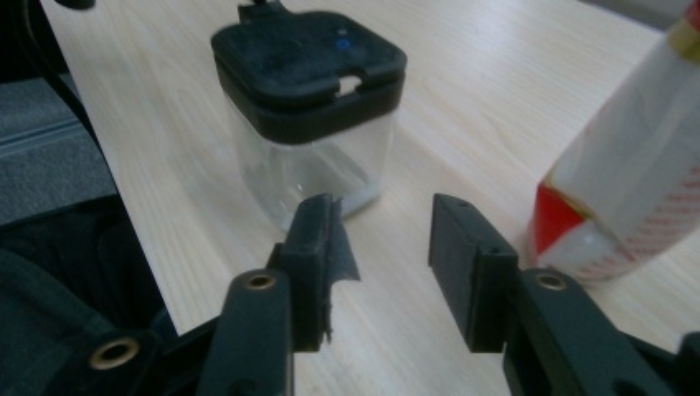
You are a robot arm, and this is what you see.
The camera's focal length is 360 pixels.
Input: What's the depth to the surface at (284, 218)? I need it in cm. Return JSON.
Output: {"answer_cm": 19.6}
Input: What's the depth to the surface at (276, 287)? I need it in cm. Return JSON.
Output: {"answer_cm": 6.6}
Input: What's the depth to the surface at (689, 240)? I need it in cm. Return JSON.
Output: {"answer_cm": 22.3}
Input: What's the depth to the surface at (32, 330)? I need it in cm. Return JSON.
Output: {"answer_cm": 24.5}
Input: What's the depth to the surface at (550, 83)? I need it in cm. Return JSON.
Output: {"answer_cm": 33.8}
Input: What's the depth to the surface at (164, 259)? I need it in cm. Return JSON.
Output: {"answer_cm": 18.9}
